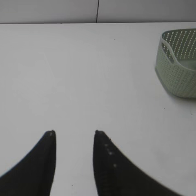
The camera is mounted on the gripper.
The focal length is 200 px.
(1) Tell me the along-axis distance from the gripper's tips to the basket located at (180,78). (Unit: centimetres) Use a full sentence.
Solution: Counting only the direction the gripper points, the basket located at (180,78) is ahead of the jaw tips by 28.0 centimetres.
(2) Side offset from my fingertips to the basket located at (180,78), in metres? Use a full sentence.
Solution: Laterally, the basket located at (180,78) lies away from the gripper tips by 0.211 metres to the right.
